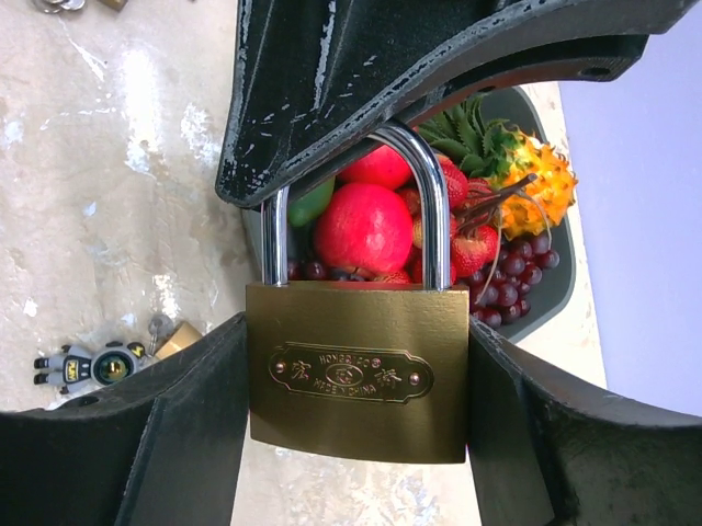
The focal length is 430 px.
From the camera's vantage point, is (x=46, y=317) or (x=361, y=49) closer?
(x=361, y=49)

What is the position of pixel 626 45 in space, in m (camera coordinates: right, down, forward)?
(0.069, -0.058, 0.110)

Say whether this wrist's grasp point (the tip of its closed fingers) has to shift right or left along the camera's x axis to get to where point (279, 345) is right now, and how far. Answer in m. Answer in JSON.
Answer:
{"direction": "left", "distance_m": 0.022}

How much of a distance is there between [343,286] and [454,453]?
5.6 cm

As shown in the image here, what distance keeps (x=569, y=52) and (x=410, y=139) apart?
0.048 metres

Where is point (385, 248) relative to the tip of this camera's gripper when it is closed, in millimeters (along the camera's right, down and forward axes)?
(20, -33, 163)

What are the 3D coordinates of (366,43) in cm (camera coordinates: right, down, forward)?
(0.2, -5.5, 10.4)

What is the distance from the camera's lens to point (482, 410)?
109 mm

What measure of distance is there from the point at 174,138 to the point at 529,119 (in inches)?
14.11

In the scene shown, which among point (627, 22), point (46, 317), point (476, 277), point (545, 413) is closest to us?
point (545, 413)

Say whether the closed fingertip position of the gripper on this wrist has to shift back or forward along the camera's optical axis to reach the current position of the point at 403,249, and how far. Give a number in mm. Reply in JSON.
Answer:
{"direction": "forward", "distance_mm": 176}

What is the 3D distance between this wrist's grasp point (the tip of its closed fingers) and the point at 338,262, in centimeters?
17.3

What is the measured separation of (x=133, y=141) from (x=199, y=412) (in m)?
0.270

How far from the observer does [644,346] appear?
560 mm

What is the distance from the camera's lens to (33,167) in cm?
26.4

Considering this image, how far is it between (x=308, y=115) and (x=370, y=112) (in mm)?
17

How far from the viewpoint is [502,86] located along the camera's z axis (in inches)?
5.03

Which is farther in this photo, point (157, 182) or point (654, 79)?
point (654, 79)

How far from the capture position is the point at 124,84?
11.73 inches

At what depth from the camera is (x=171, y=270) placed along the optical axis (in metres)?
0.303

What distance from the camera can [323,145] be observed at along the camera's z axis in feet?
0.374

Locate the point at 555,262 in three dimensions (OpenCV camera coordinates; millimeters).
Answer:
(198, -7, 433)

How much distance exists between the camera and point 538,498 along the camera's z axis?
0.076 meters

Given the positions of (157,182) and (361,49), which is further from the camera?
(157,182)

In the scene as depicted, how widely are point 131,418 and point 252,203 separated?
0.074 meters

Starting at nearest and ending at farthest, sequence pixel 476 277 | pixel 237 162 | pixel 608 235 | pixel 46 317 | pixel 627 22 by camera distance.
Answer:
1. pixel 627 22
2. pixel 237 162
3. pixel 46 317
4. pixel 476 277
5. pixel 608 235

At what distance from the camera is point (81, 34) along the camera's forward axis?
0.287 meters
